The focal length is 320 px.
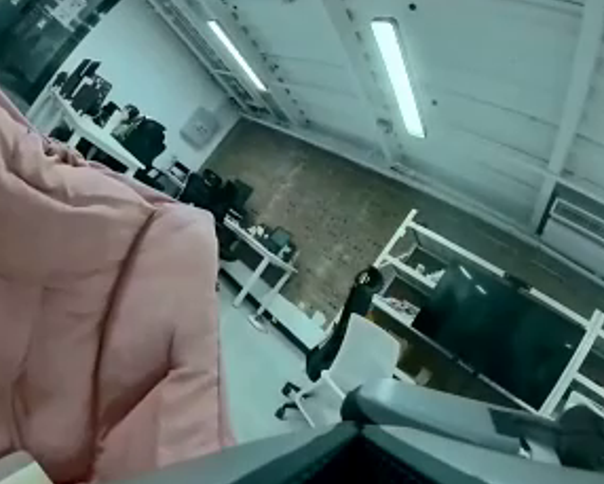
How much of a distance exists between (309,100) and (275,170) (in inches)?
51.80

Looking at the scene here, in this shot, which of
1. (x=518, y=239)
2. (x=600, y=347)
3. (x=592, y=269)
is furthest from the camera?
(x=518, y=239)

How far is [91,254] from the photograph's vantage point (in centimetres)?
50.7

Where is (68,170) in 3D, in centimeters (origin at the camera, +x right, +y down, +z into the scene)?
(-39.4, -12.5, 49.4)

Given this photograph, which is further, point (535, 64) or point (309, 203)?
point (309, 203)

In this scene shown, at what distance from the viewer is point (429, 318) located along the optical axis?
278.7 centimetres

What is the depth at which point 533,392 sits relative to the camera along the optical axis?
2.120m

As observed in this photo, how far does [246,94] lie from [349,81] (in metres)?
2.526

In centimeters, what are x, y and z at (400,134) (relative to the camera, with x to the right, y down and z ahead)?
(130.6, -150.2, 416.6)

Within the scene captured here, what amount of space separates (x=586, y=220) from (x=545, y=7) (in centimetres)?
213.5

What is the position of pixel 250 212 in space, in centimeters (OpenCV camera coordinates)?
(-88.1, -50.4, 549.3)

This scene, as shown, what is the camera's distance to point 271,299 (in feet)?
14.993

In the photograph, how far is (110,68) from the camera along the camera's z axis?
4.707 m

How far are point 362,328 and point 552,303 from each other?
2.019 meters

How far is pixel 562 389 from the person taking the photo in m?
2.000

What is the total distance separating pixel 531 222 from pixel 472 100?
67.94 inches

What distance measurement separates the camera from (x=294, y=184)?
5375mm

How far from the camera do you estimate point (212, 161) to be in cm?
595.8

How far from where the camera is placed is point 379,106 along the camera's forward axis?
377.4 centimetres

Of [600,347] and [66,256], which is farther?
[600,347]

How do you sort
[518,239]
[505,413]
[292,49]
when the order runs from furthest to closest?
[292,49] > [518,239] > [505,413]

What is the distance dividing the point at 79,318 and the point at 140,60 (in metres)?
5.978

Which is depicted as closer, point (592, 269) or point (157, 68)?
point (592, 269)
